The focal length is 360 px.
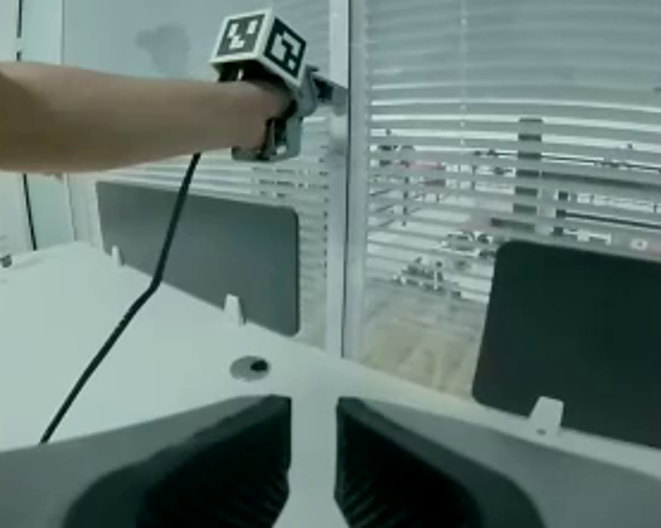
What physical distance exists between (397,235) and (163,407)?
16.49 inches

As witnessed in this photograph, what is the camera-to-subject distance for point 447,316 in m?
0.509

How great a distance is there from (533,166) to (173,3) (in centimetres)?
80.3

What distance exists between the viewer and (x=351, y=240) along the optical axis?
0.566 meters

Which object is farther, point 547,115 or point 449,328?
point 449,328

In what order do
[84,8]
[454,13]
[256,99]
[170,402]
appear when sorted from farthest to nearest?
1. [84,8]
2. [170,402]
3. [454,13]
4. [256,99]

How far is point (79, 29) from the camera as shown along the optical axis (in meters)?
0.909

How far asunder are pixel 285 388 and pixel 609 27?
2.099 feet

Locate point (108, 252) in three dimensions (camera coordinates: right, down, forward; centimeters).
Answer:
(-68.6, -2.4, 100.8)

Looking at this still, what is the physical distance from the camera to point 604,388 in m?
0.386

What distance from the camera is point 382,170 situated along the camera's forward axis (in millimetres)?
513

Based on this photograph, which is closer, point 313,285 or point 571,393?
point 571,393

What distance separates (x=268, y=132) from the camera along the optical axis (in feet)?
1.243

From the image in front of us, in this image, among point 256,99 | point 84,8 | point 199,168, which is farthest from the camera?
point 84,8

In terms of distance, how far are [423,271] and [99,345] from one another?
58.5cm

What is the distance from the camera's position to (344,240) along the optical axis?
0.566m

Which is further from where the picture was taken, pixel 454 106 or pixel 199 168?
pixel 199 168

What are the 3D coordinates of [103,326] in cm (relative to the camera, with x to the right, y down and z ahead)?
(-45.7, 13.6, 65.9)

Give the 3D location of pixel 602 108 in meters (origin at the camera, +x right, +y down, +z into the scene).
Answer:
(0.321, -0.171, 0.344)

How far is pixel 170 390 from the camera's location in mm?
508

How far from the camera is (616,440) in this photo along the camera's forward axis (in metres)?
0.386

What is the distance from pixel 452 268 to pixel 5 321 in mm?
898

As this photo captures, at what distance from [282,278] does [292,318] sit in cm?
7.5
